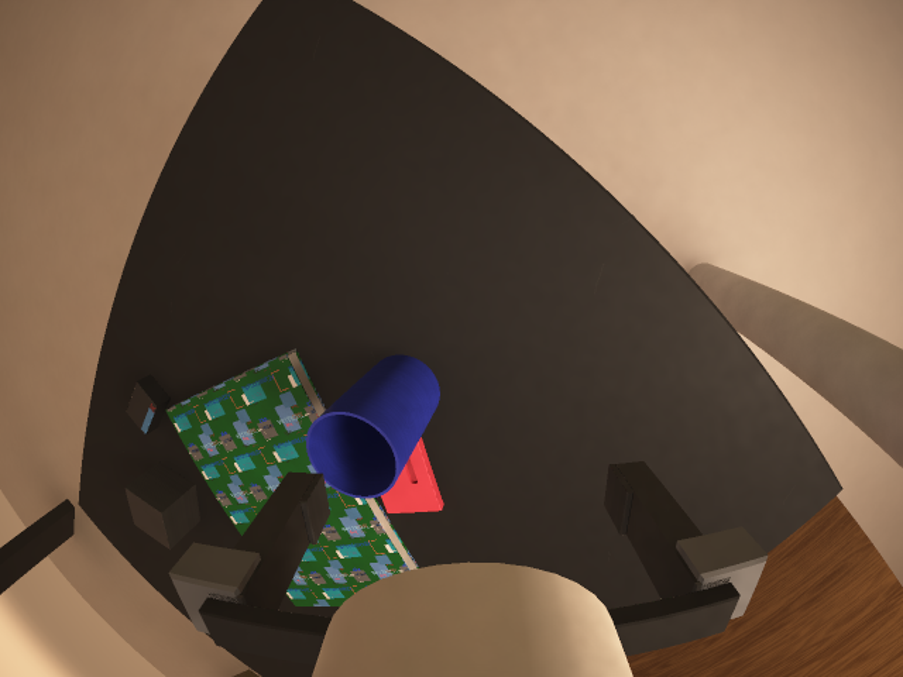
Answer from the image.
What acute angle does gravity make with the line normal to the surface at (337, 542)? roughly 0 deg
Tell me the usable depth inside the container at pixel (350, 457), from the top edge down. roughly 8 cm
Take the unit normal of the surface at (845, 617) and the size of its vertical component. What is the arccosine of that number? roughly 90 deg
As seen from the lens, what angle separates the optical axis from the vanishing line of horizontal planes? roughly 69 deg
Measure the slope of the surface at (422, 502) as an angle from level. roughly 0 deg
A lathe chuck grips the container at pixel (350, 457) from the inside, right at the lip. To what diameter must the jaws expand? roughly 5 cm
